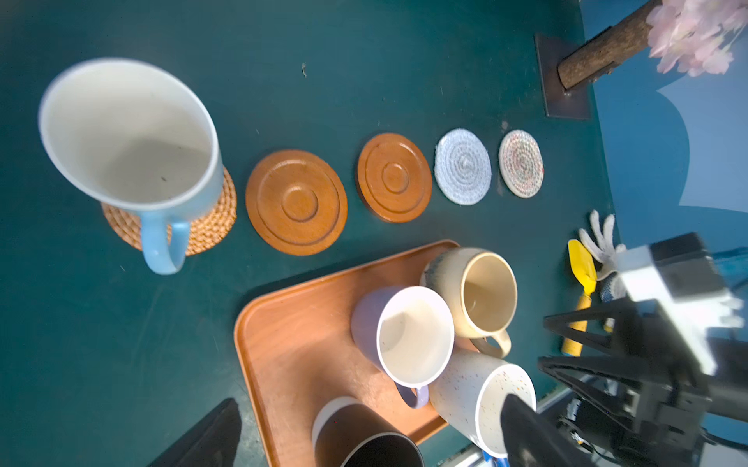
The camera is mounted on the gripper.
> What do the fingertips have to move, sideways, up/down and forward/back, to reach the light blue cup at <126, 125>? (Unit: centimetres)
left: 16 cm / up: 7 cm / forward: 13 cm
> Distance from the jaw tips to the rattan coaster at <211, 227> along the approach axis? (Unit: centimetres)
~17 cm
> What's the horizontal offset of the rattan coaster at <211, 227> from the tool tip in this view? (Unit: centimetres)
left: 16 cm
